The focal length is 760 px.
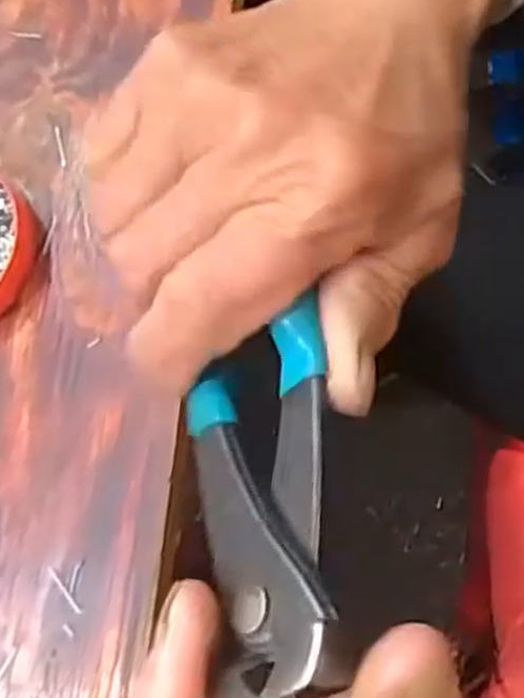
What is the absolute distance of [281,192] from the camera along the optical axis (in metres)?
0.167

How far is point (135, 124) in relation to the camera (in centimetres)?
19.3

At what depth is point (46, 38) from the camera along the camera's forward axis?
15.05 inches

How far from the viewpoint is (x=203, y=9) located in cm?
36.7

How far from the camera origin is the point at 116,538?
1.056 feet

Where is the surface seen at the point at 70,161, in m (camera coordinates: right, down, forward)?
(-0.083, -0.087, 0.357)

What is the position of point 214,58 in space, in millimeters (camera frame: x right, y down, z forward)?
(-11, -71, 181)

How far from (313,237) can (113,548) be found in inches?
7.73

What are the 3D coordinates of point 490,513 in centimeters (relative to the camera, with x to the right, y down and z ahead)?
(18.3, 12.8, 59.0)

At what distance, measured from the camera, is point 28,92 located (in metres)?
0.375

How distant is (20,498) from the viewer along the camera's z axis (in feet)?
1.096

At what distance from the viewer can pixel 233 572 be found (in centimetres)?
16.5

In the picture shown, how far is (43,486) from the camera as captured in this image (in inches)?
13.09
